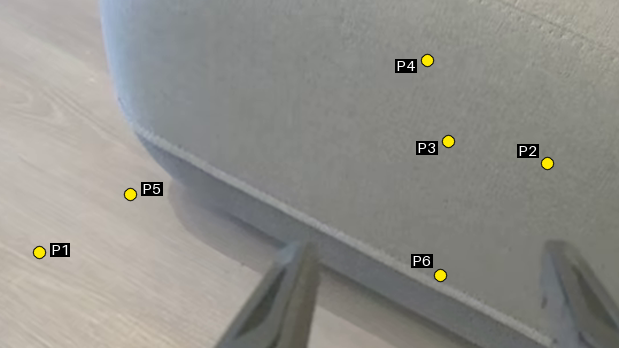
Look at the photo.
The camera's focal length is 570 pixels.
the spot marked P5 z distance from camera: 0.657 metres.
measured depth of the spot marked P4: 0.359 metres.
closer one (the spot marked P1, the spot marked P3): The spot marked P3.
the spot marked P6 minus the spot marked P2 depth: 0.097 metres.
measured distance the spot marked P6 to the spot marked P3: 0.121 metres.
